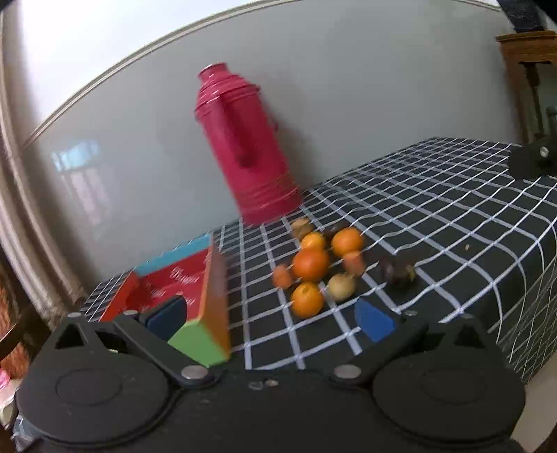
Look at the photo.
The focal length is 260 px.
From the camera, point 149,89 is more distant than point 269,309 by 25.8 cm.
The distance of point 219,380 from point 269,309 is about 22.6 cm.
Seen from the camera, point 489,183 lies at a depth of 29.8 cm.
Between point 219,380 and point 432,140, the nearer to the camera turns out to be point 219,380.
Of point 400,285 and point 142,383, the camera is farther from point 400,285.
